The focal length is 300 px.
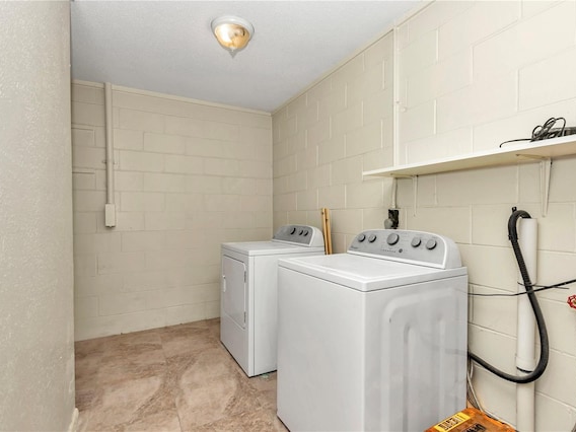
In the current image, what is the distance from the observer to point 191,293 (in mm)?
3110

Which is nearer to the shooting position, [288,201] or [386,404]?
[386,404]

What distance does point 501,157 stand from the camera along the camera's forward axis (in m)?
1.24

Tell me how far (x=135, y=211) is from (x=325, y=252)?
186cm

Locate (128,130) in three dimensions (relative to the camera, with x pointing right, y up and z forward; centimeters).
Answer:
(-151, 81, 286)

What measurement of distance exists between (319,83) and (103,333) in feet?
9.77

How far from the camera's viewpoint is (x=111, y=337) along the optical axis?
275 cm

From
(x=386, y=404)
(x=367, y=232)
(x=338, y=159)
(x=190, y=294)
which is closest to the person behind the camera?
(x=386, y=404)

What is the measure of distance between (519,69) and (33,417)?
227cm

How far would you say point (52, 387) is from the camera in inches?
47.4

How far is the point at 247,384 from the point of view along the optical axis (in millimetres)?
2001

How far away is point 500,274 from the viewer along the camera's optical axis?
4.53 feet

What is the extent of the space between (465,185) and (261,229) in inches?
90.8

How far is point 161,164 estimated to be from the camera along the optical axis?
3.00m

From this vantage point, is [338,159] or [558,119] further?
[338,159]

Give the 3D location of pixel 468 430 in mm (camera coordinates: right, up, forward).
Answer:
(682, -813, 1133)

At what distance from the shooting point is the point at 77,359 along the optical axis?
234 centimetres

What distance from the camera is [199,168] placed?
10.4 feet

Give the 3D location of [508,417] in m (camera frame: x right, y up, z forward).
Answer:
(1.00, -0.91, 1.35)

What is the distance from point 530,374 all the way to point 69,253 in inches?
84.6

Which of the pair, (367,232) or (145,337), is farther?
(145,337)

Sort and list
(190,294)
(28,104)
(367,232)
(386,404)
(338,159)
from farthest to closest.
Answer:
(190,294) → (338,159) → (367,232) → (386,404) → (28,104)

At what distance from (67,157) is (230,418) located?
5.28 feet
